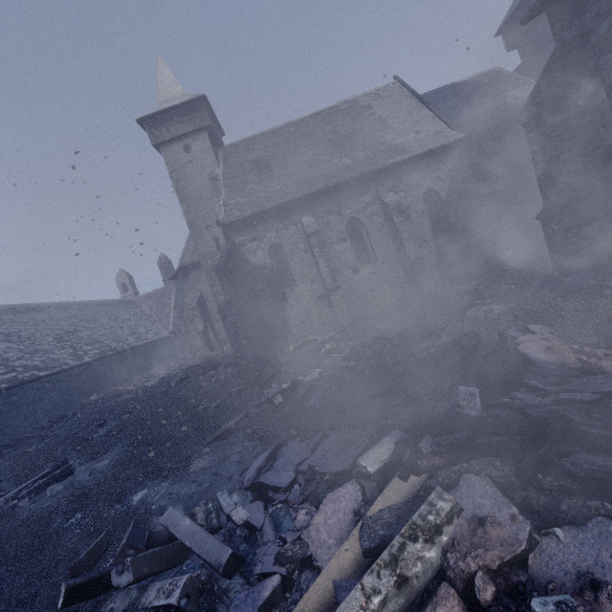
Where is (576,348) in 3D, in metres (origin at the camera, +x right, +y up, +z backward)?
(3.61, -0.57, -4.09)

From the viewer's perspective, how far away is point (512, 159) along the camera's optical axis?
16.3 m

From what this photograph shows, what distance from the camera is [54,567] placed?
3.77 m

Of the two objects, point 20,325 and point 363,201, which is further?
point 20,325

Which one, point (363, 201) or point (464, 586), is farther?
point (363, 201)

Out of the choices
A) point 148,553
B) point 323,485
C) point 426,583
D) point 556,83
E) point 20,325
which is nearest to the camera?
point 426,583

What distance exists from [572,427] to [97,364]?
2553cm

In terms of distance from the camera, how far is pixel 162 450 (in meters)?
6.00

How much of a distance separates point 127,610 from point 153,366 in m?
28.4

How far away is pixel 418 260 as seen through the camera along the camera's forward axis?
1492cm

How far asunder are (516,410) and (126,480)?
6712 mm

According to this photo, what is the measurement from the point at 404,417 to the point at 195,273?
71.9 ft

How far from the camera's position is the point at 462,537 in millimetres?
1988

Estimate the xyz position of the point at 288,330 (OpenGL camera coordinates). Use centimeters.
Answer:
(-96, -132, -1656)

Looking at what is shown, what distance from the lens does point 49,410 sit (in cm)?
1692

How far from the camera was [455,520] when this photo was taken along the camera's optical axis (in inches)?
82.0

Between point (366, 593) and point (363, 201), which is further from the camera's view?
point (363, 201)

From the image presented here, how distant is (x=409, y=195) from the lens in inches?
635

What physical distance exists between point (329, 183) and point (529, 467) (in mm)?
15531

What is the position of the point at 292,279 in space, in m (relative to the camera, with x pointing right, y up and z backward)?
(-0.76, 1.44, -16.78)

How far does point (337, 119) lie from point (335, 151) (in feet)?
11.0

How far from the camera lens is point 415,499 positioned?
97.4 inches

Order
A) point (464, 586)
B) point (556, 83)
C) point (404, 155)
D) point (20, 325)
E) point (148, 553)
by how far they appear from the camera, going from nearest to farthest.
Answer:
point (464, 586) < point (148, 553) < point (556, 83) < point (404, 155) < point (20, 325)
